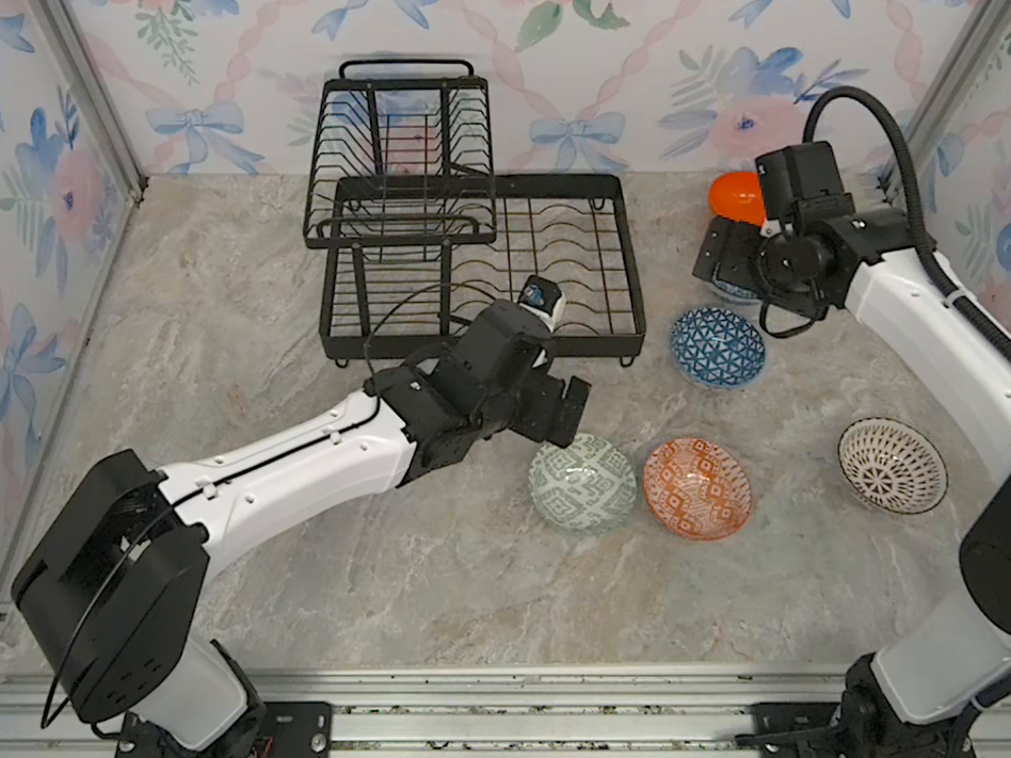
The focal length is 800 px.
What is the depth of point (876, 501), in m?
0.897
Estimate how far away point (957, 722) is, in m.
0.615
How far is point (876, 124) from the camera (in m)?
0.628
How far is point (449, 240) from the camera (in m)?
0.835
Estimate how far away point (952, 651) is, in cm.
56.8
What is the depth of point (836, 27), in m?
1.053
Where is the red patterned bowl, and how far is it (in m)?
(697, 492), 0.904 m
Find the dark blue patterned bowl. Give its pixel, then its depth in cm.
(716, 349), 102.2 cm
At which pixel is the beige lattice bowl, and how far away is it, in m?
(880, 458), 0.924 m
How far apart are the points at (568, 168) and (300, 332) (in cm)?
49.4
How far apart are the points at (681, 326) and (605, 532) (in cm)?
27.5
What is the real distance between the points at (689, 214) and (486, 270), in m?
0.324
